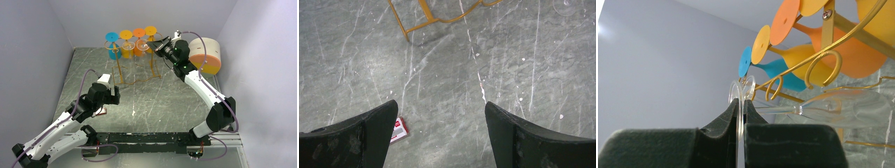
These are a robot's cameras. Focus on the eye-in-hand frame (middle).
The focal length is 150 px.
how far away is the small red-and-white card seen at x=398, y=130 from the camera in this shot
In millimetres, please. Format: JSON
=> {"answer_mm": 289}
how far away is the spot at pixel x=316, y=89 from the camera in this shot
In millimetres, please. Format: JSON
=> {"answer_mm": 296}
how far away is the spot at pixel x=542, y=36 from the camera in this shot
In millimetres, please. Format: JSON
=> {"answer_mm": 366}
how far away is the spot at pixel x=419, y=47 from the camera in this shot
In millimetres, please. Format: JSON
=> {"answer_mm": 329}
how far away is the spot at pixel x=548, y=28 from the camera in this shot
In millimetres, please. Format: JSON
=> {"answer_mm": 371}
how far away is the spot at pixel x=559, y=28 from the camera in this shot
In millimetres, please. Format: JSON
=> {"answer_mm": 375}
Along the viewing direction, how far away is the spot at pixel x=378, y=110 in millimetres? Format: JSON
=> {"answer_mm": 111}
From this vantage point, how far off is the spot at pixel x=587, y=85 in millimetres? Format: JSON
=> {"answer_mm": 364}
